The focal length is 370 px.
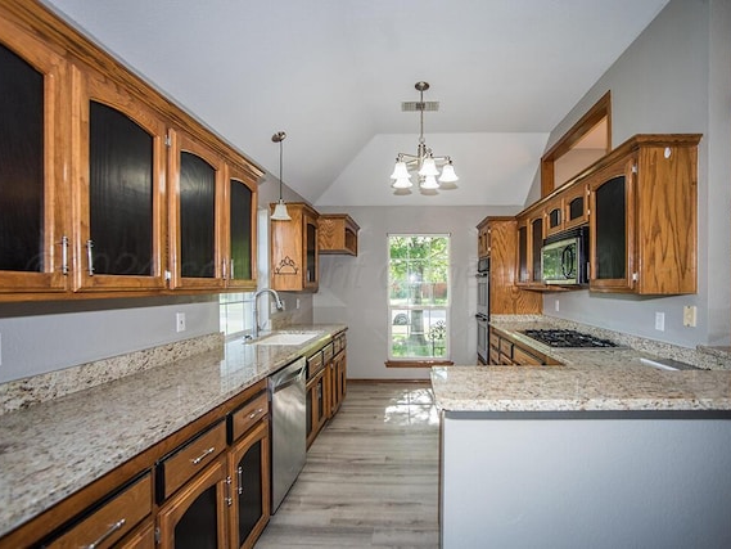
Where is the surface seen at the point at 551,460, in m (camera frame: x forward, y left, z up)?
(1.31, -0.64, -0.64)

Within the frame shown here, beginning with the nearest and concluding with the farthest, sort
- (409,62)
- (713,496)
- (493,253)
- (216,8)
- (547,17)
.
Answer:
(713,496) → (216,8) → (547,17) → (409,62) → (493,253)

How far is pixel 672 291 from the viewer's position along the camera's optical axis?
2.06 metres

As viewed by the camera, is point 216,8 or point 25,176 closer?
point 25,176

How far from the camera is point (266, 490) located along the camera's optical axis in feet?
6.75

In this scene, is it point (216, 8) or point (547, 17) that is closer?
point (216, 8)

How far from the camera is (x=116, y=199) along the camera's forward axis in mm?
1360

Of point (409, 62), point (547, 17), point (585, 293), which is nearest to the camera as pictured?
point (547, 17)

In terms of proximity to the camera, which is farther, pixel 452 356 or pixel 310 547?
pixel 452 356

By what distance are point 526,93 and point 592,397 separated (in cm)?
307

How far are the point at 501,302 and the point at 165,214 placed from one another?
3823 millimetres

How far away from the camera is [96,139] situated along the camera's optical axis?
1263mm

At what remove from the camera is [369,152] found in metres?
4.66

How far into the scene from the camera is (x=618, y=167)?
2.25 metres

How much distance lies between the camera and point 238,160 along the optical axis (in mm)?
2283

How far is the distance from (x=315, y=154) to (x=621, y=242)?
2.89 meters

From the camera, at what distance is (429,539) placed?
2091 mm

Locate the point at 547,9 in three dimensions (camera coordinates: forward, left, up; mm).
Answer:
(2347, -1128, 1643)

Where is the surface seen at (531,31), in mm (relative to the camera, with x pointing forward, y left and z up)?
(2556, -1117, 1644)

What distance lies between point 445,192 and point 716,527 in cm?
440

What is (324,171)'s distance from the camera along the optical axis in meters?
4.54

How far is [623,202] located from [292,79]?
2.28 m

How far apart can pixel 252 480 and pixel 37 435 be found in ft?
3.49
